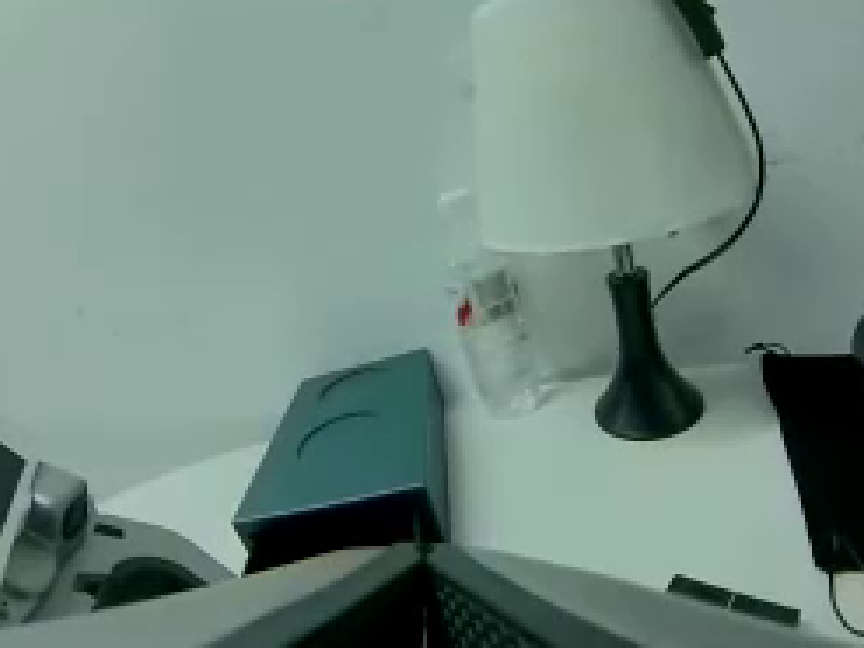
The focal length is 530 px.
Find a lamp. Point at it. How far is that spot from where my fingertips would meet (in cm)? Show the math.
Where the fingertips would meet: pixel (401, 535), depth ≈ 10.7 cm
Lamp: pixel (606, 138), depth ≈ 30.0 cm
Forward = object depth − fingertip depth = 30.0 − 10.7 = 19.3 cm
Right of the fingertips ≈ 11.0 cm
Down from the fingertips ≈ -14.1 cm
Total distance = √(forward² + right² + down²) = √(19.3² + 11.0² + (-14.1)²) = 26.3 cm
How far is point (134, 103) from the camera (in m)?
0.530
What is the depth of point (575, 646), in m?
0.063
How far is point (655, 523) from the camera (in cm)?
33.5
